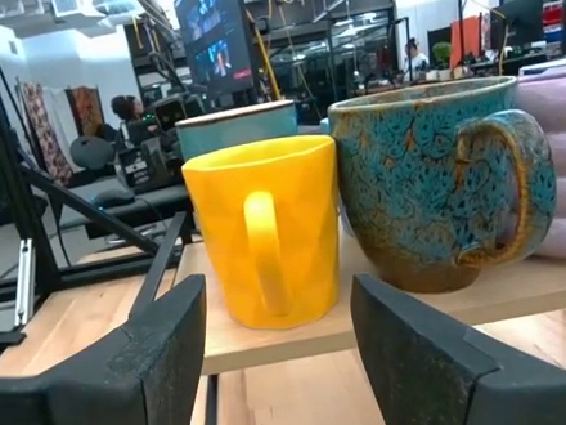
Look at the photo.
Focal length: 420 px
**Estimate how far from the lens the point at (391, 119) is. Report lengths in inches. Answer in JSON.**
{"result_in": 8.1}

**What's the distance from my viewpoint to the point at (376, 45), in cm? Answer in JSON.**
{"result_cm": 502.2}

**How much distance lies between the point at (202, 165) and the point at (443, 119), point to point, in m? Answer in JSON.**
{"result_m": 0.137}

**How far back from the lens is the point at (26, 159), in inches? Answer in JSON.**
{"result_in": 25.8}

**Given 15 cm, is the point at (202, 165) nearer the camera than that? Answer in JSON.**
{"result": false}

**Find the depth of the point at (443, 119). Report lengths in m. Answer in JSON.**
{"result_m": 0.200}

